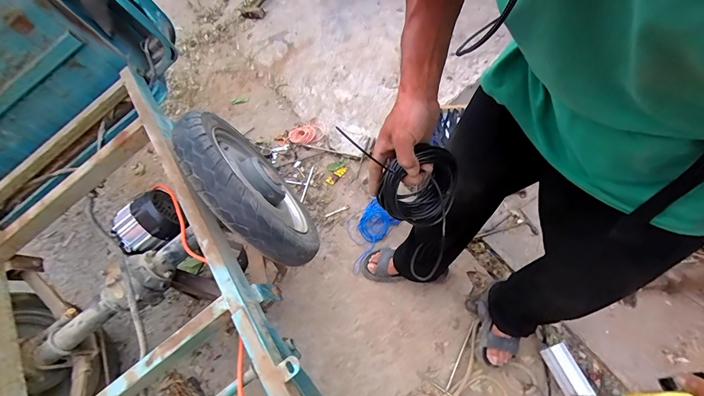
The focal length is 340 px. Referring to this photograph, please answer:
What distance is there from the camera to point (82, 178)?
80.1cm

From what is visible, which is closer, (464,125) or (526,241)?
(464,125)

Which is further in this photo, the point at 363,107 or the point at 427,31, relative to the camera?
the point at 363,107

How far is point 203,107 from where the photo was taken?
1.646 metres

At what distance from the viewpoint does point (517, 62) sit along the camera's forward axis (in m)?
0.524

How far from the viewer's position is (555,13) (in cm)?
27.7

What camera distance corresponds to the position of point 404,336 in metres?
1.048

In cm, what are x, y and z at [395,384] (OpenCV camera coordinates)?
(12.6, 53.7, 97.6)

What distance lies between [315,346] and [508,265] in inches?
27.90

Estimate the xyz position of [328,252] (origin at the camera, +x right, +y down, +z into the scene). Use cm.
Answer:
(-8.4, 19.6, 121.1)

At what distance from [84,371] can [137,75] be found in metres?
0.765

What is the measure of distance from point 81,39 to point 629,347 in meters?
1.766

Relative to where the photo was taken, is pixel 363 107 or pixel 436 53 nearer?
pixel 436 53

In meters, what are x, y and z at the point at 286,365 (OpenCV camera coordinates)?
(-0.104, 0.265, 0.538)

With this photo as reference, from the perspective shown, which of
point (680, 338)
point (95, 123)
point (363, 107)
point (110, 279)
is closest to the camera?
point (110, 279)

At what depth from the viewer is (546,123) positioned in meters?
0.510

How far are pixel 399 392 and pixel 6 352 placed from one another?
94.7 centimetres

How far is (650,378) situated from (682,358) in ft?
0.430

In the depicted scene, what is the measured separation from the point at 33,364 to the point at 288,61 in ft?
5.066

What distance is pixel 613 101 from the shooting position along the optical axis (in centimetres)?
33.3

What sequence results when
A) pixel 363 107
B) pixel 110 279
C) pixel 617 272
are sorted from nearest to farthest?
pixel 617 272
pixel 110 279
pixel 363 107

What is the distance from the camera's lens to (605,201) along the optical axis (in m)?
0.487

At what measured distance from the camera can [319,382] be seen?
38.60 inches
